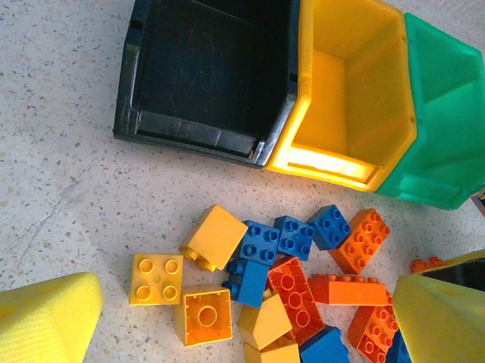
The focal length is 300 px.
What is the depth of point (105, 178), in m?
0.227
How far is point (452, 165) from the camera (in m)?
0.338
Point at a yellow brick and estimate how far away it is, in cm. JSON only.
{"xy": [211, 242], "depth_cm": 21.5}
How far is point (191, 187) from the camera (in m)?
0.251
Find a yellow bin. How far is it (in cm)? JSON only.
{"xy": [349, 130], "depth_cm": 33.0}
